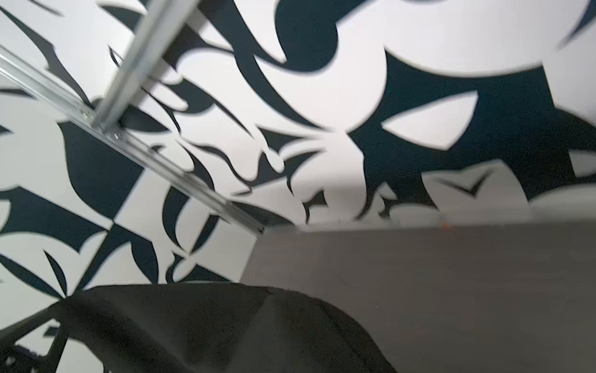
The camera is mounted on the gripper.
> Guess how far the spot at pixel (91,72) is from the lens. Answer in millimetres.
Around 577 mm
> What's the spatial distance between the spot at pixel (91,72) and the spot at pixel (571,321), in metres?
Around 0.732 m
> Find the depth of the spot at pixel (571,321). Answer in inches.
Around 10.8 in
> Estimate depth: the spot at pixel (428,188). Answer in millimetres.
Around 452 mm
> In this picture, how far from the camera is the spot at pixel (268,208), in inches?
Around 30.3 in
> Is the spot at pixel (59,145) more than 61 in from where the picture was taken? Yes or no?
No
